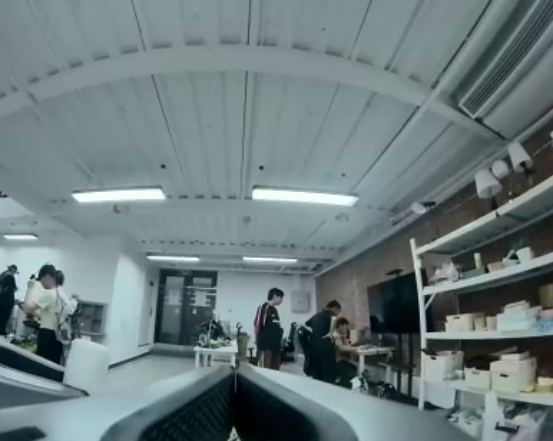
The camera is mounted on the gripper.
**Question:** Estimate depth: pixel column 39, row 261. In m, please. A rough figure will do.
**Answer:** Approx. 3.02 metres

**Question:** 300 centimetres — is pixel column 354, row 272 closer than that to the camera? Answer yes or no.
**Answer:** No

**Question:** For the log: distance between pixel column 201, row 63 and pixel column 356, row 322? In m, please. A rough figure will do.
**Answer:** Approx. 4.53 metres

